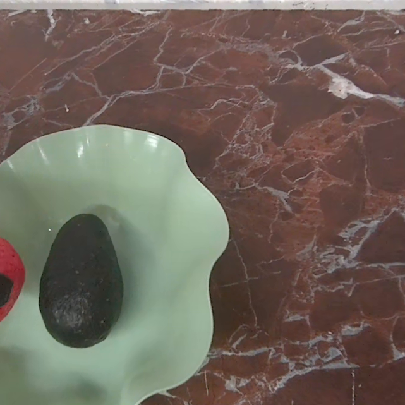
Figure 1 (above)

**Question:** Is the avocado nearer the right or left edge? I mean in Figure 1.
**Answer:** left

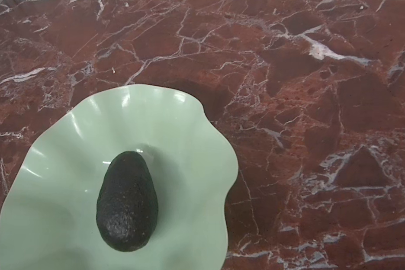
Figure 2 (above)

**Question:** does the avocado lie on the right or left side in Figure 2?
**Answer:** left

